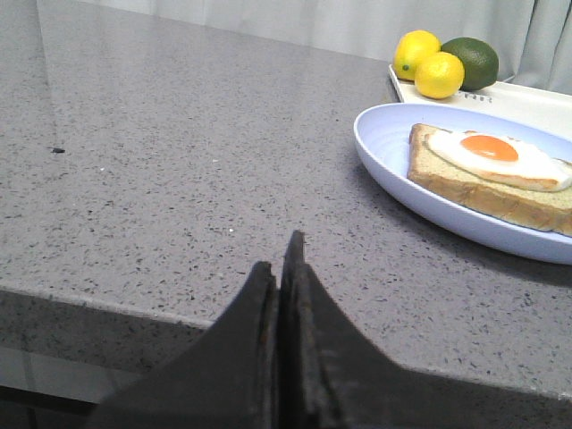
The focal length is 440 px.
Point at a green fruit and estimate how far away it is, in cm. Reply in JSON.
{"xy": [479, 58], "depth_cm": 59.5}
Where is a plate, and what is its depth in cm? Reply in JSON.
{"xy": [382, 127], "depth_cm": 38.4}
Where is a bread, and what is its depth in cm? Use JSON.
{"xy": [533, 209], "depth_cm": 28.7}
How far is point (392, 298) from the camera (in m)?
0.217
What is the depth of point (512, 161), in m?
0.314
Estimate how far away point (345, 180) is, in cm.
32.3
